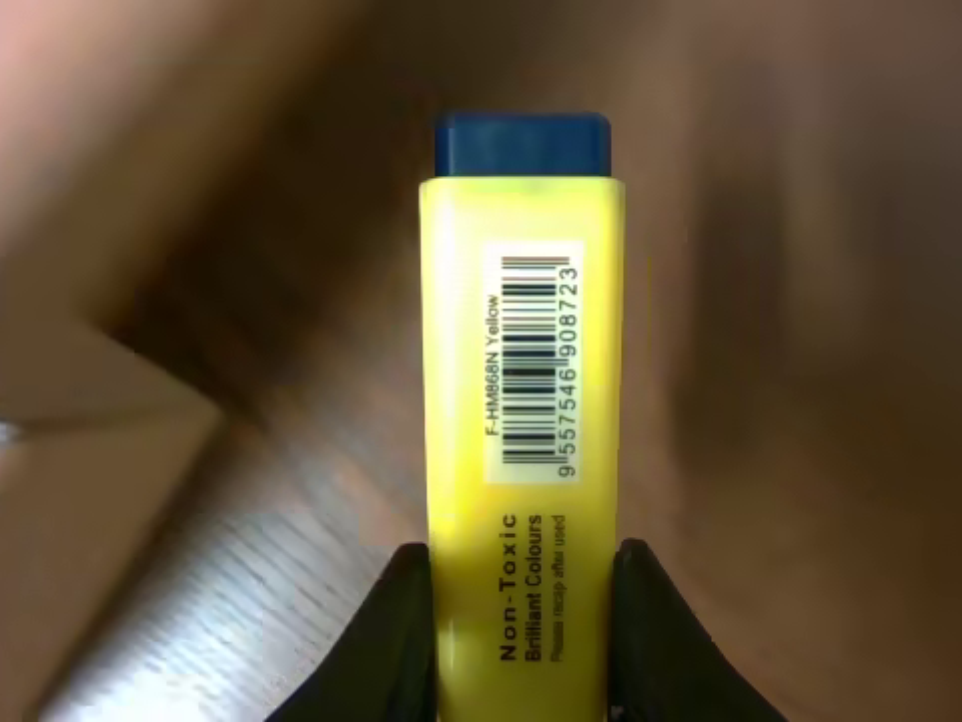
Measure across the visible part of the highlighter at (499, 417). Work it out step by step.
True span ≈ 2.3 cm
Edge pixels: (425, 417), (618, 417)
Span in pixels = 618 - 425 = 193 px
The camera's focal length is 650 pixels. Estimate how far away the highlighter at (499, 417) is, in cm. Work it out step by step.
Distance = focal length * true span / span in pixels = 650 * 2.3 / 193 = 7.7 cm
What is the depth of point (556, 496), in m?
0.078
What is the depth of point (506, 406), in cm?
7.6
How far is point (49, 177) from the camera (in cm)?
19.2
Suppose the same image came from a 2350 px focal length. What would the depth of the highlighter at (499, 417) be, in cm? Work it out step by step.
Distance = focal length * true span / span in pixels = 2350 * 2.3 / 193 = 28.0 cm
